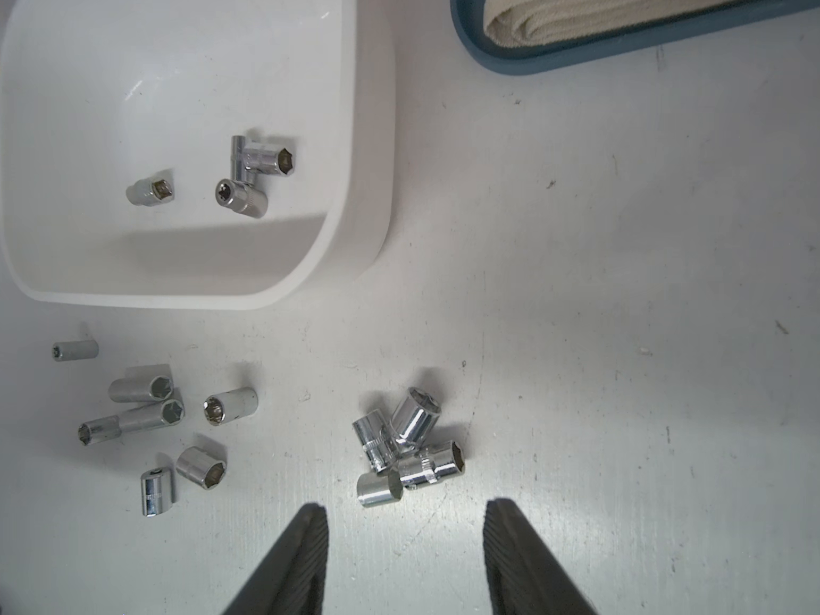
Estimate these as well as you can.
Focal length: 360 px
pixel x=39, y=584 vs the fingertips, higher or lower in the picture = lower
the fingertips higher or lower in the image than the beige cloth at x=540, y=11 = lower
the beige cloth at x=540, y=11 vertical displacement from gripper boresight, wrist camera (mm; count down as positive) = -122
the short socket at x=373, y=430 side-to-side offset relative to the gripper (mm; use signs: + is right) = -5
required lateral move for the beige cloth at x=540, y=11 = right
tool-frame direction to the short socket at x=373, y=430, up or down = down
